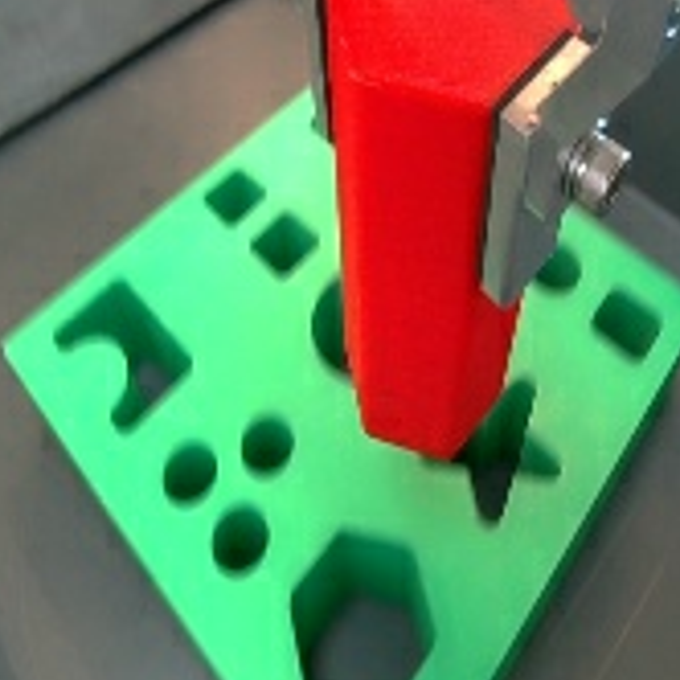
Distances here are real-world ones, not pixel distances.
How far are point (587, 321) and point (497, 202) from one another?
0.192m

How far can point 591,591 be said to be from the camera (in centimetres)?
27.8

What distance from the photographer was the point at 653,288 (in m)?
0.291

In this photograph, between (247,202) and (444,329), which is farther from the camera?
(247,202)

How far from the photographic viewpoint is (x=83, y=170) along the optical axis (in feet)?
1.420

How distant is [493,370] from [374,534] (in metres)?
0.095

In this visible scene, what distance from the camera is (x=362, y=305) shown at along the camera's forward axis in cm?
14.7

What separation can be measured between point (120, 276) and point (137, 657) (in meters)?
0.131

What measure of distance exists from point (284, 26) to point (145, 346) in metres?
0.250

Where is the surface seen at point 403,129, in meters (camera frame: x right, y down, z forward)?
(0.011, -0.028, 0.112)

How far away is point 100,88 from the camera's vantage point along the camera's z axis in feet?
1.558

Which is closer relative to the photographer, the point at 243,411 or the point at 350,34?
the point at 350,34

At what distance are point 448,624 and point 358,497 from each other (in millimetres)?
50

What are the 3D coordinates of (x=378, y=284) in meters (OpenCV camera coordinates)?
(0.009, -0.009, 0.140)

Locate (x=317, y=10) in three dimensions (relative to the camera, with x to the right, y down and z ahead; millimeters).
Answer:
(-4, -49, 126)

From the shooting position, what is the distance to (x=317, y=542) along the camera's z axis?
24.5cm

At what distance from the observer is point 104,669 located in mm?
280

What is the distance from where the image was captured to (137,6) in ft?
1.592

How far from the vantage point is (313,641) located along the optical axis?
274mm

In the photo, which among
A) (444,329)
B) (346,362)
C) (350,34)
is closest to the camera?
(350,34)

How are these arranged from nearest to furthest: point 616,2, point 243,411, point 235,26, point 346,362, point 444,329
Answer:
point 616,2 < point 444,329 < point 243,411 < point 346,362 < point 235,26

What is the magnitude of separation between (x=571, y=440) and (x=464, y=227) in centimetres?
16.0

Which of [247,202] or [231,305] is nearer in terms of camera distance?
[231,305]
